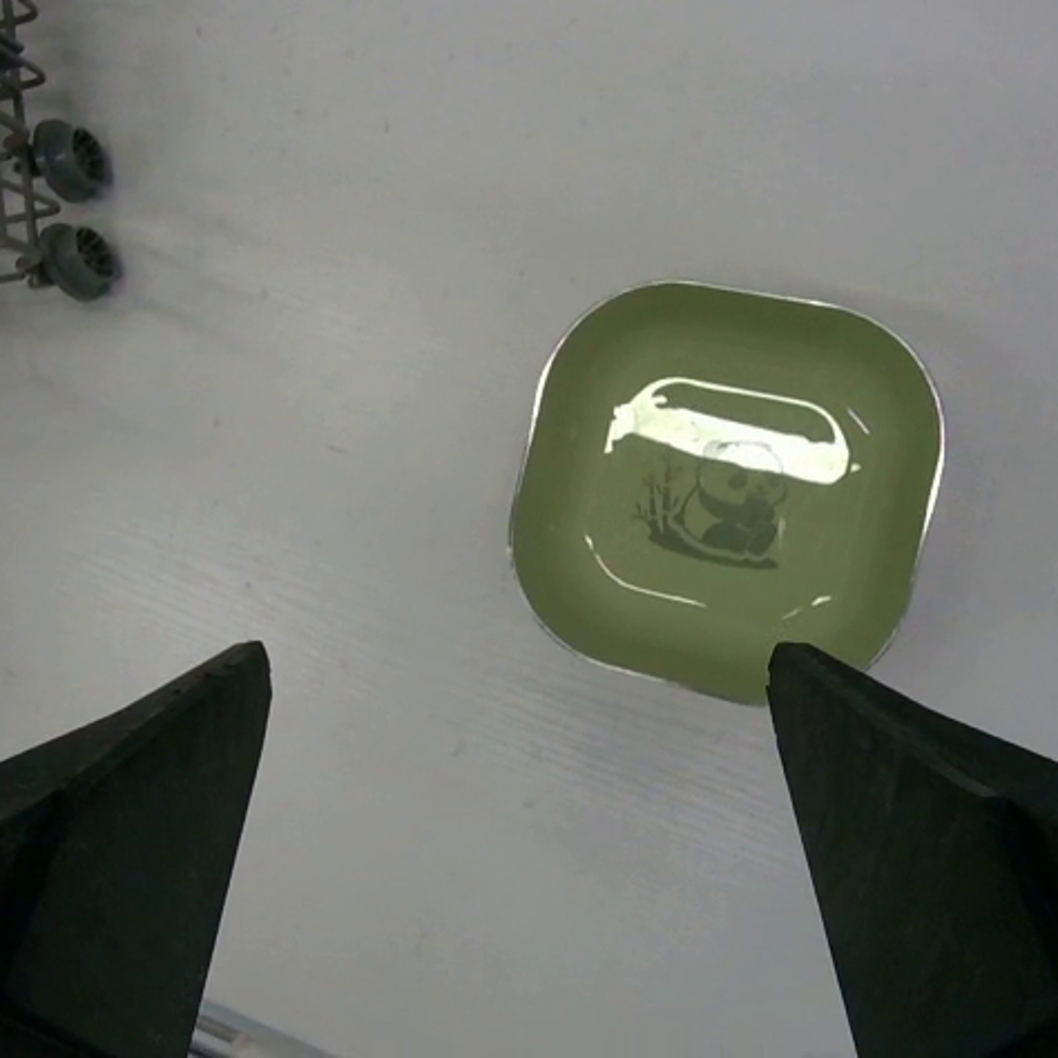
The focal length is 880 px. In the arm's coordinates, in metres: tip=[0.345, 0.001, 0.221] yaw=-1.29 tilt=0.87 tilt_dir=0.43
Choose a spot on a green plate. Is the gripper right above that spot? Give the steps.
Green plate: pixel (726, 494)
Going straight down, the gripper lands at: (612, 591)
Error right in the image: about 0.045 m
Error up in the image: about 0.038 m
Image right, in the arm's axes = (cos(yaw), sin(yaw)) = (cos(-1.29), sin(-1.29)) = (0.277, -0.961)
Image up, in the arm's axes = (-sin(yaw), cos(yaw)) = (0.961, 0.277)
Move = error right * image right + error up * image up = 0.045 * (0.277, -0.961) + 0.038 * (0.961, 0.277) = (0.049, -0.033) m
Target = tip + move = (0.345, 0.001) + (0.049, -0.033) = (0.394, -0.032) m
Distance to move = sqrt(0.049^2 + (-0.033)^2) = 0.059 m
Lined up (within 0.02 m)? 0.059 >= 0.02, so no
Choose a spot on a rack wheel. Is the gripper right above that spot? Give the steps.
Rack wheel: pixel (72, 159)
Going straight down, the gripper lands at: (612, 591)
Error right in the image: about -0.239 m
Error up in the image: about 0.194 m
Image right, in the arm's axes = (cos(yaw), sin(yaw)) = (cos(-1.29), sin(-1.29)) = (0.277, -0.961)
Image up, in the arm's axes = (-sin(yaw), cos(yaw)) = (0.961, 0.277)
Move = error right * image right + error up * image up = -0.239 * (0.277, -0.961) + 0.194 * (0.961, 0.277) = (0.120, 0.283) m
Target = tip + move = (0.345, 0.001) + (0.120, 0.283) = (0.465, 0.284) m
Distance to move = sqrt(0.120^2 + 0.283^2) = 0.307 m
Lined up (within 0.02 m)? 0.307 >= 0.02, so no
